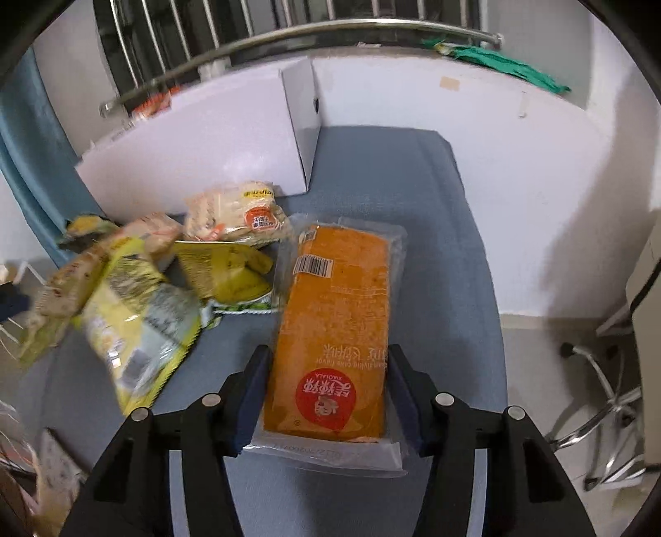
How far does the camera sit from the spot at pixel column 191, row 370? Roughly 128 mm
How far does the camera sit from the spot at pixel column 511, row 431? Roughly 50 mm
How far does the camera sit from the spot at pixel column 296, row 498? Roughly 86 mm
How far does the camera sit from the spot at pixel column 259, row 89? Roughly 140 mm
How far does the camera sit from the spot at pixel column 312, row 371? Roughly 97 mm
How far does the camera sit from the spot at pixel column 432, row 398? Roughly 72 mm
